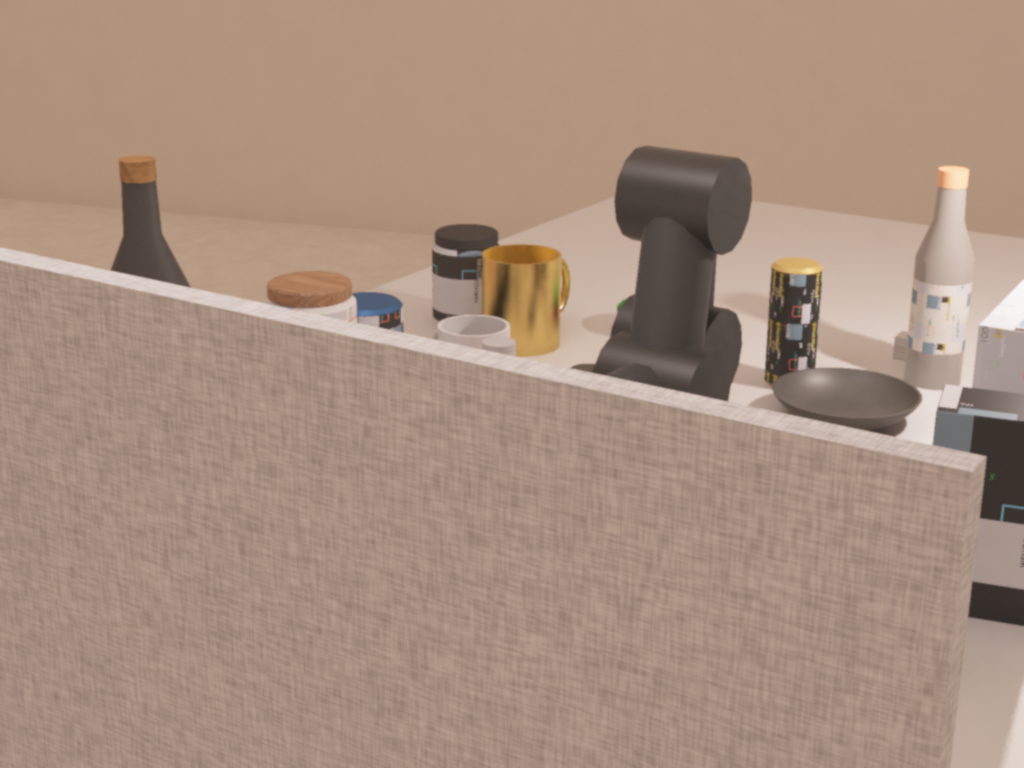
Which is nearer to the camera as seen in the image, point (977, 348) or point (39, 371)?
point (39, 371)

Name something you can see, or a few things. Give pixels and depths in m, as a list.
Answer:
- can (792, 316): 1.628 m
- bottle (941, 290): 1.629 m

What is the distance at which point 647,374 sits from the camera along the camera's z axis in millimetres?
1121

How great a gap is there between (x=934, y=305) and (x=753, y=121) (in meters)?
3.061

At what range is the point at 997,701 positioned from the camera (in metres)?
1.076

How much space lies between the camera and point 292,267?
4.663 m

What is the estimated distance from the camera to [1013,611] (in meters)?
1.175

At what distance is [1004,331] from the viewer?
4.423 ft

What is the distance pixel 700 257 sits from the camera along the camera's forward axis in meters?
1.153

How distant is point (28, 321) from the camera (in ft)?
3.123

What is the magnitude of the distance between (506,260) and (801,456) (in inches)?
44.87

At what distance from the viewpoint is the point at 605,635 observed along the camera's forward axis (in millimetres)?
778

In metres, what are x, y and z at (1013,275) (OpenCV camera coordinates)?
(0.668, -0.144, 2.091)

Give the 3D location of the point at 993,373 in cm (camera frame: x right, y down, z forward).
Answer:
(41.8, -0.9, 136.4)

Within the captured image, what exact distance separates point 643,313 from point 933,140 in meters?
3.556

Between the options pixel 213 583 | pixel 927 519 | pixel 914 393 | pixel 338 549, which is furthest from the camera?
pixel 914 393

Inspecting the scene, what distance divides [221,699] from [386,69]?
13.523 ft

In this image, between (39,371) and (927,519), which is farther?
(39,371)
